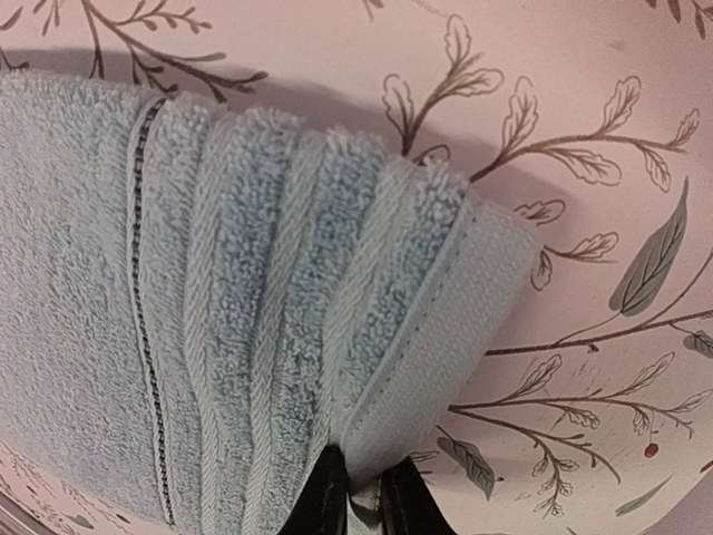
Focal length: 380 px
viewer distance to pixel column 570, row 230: 0.068 meters
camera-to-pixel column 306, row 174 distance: 0.065 meters
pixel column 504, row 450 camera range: 0.090 meters
